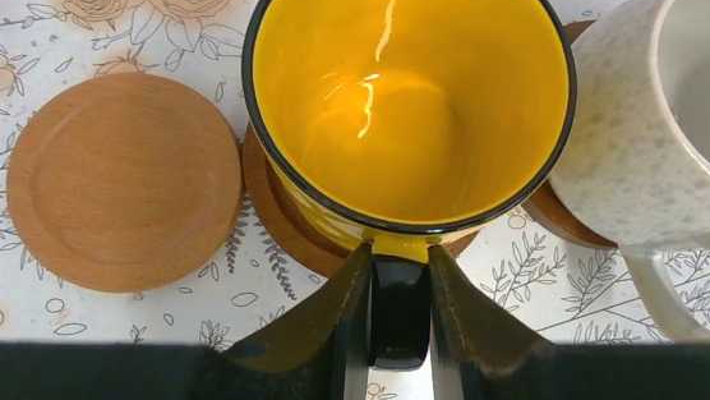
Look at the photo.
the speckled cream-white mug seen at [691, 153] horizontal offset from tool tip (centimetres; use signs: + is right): 8
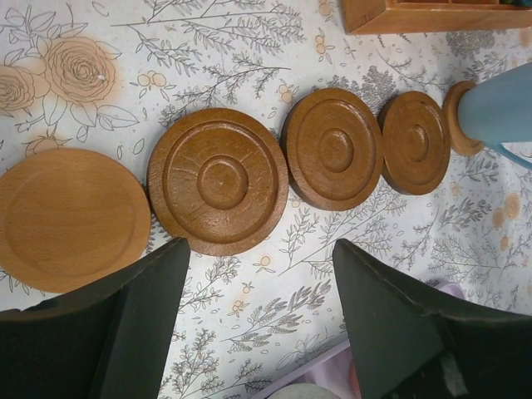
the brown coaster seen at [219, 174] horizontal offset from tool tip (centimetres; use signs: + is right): -3
